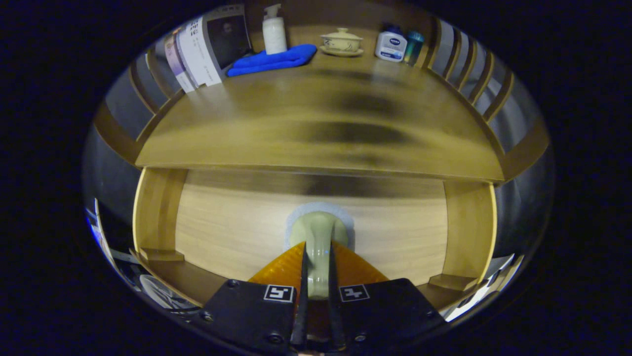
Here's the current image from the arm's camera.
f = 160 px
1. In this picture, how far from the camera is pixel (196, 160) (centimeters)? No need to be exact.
11 cm
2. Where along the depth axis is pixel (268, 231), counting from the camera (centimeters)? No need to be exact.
19 cm
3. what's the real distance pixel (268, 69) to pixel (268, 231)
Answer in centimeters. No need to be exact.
28 cm
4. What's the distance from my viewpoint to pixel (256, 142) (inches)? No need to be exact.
5 in
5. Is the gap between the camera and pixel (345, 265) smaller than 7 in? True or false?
true
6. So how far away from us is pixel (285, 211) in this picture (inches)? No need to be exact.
8 in
